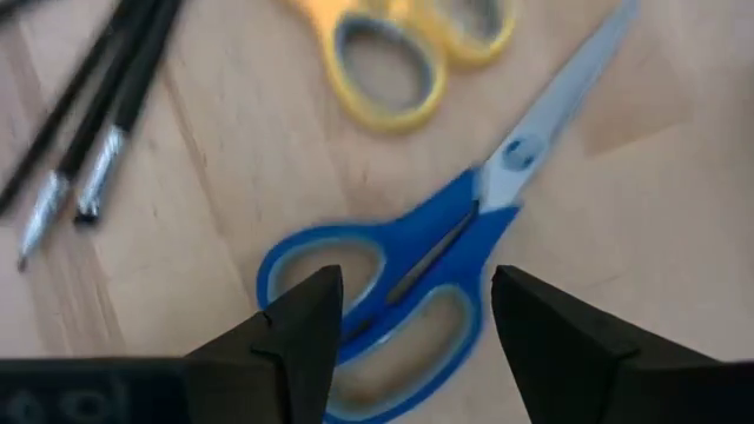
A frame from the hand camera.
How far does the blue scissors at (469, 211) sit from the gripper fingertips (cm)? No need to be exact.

4

